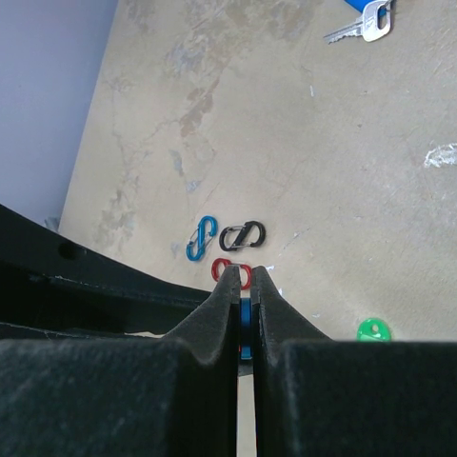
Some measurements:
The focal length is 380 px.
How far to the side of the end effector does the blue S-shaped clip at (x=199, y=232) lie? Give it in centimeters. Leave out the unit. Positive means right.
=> -4.7
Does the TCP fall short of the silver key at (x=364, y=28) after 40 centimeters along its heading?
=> No.
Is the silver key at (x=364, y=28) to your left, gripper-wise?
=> No.
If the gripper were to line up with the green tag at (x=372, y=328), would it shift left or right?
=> right
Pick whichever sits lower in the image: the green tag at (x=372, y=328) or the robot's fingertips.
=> The green tag at (x=372, y=328).
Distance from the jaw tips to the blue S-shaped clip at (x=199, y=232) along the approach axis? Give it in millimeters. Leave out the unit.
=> 149
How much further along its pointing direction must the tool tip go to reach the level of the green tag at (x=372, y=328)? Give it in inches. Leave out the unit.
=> 0.8
